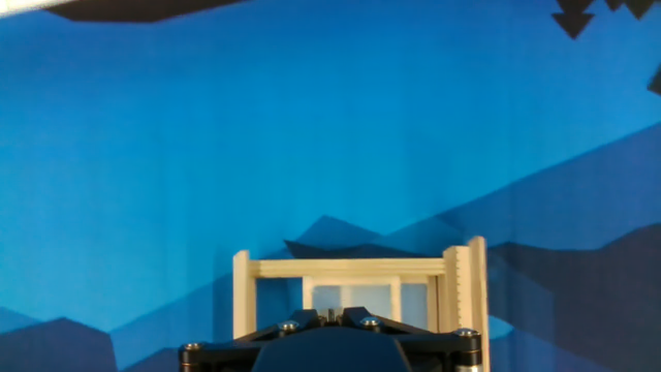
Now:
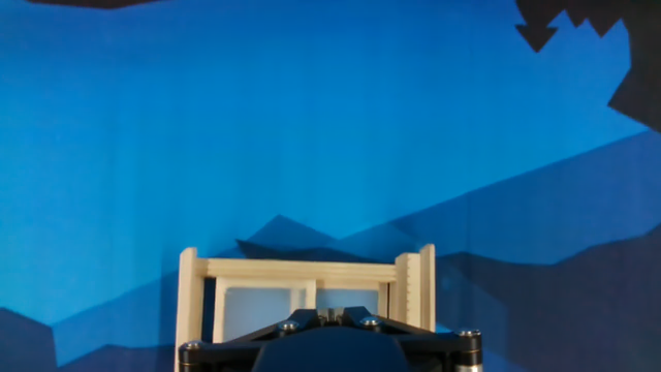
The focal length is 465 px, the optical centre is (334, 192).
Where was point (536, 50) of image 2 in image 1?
[573, 37]
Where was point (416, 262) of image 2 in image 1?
[465, 255]
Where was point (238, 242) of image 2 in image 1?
[286, 243]
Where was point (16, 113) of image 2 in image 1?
[63, 126]
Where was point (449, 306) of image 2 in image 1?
[497, 296]
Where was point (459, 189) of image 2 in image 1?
[501, 180]
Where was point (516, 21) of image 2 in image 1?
[553, 10]
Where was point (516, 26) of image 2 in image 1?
[553, 14]
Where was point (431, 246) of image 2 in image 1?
[480, 238]
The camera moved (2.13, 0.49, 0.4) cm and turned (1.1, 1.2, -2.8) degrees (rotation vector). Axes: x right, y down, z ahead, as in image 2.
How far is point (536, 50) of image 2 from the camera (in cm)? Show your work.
In image 1: (573, 37)
Lens distortion: small
Without the rotation = (573, 37) rotated by (-1.1, -1.2, 2.8) degrees = (566, 60)
Shift in x = 566 - 536 = 30 px
Pixels from centre = 566 - 334 = 232 px
Depth = (focal length * move right - pixels from centre * move ahead) / shift = (465 * 2.13 - 232 * 0.4) / 30 = (990.45 - 92.8) / 30 = 897.65 / 30 = 29.9 cm
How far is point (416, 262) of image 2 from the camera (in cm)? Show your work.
In image 1: (465, 255)
Lens distortion: small
Without the rotation = (465, 255) rotated by (-1.1, -1.2, 2.8) degrees = (451, 270)
Shift in x = 451 - 416 = 35 px
Pixels from centre = 451 - 334 = 117 px
Depth = (focal length * move right - pixels from centre * move ahead) / shift = (465 * 2.13 - 117 * 0.4) / 35 = (990.45 - 46.8) / 35 = 943.65 / 35 = 27.0 cm
